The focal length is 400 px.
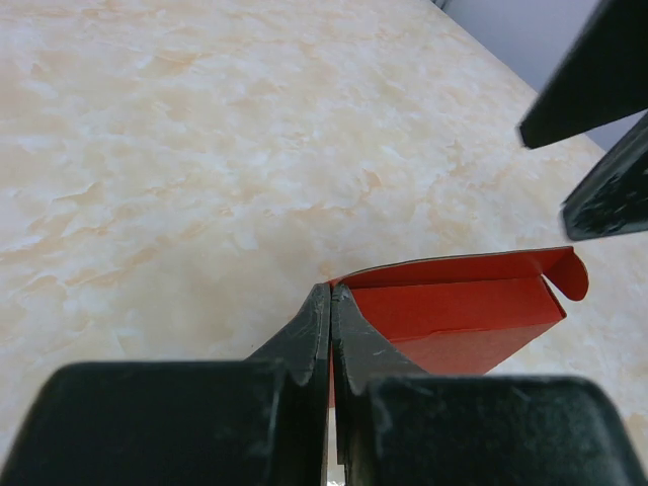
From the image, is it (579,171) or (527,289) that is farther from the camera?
(579,171)

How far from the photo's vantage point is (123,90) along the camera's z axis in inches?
12.14

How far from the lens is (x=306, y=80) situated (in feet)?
1.34

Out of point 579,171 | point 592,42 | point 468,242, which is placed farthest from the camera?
point 579,171

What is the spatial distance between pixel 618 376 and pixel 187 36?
0.48m

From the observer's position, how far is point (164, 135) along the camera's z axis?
0.29 metres

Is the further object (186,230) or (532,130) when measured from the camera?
(186,230)

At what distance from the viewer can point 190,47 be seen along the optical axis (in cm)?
37.6

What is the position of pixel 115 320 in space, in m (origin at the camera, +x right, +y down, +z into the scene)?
(-0.110, 0.039, 0.202)

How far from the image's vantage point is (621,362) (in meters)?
0.30

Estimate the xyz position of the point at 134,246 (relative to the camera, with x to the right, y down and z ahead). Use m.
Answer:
(-0.114, 0.002, 0.230)

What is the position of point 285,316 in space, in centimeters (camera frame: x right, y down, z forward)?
(-2.6, 4.3, 23.5)

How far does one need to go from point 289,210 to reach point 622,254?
1.157 ft

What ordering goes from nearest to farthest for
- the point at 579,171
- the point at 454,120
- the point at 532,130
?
the point at 532,130 → the point at 454,120 → the point at 579,171

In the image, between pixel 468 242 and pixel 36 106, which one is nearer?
pixel 36 106

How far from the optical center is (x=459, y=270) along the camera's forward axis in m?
0.17

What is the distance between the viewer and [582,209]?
0.12 metres

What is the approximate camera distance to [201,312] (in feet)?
0.72

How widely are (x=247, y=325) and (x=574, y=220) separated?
16.9 centimetres

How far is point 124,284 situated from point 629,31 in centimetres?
25.7

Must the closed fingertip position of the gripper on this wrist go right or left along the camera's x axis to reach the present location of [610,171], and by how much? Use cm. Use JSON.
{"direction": "right", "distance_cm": 7.7}

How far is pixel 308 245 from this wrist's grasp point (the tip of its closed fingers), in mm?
127

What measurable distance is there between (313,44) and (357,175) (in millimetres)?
222

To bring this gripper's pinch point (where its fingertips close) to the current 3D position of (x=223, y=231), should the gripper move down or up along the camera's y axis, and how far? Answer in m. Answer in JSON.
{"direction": "up", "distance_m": 0.027}

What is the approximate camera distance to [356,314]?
0.11 meters

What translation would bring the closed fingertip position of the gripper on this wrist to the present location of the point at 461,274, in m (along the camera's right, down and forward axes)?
(0.058, -0.005, 0.027)
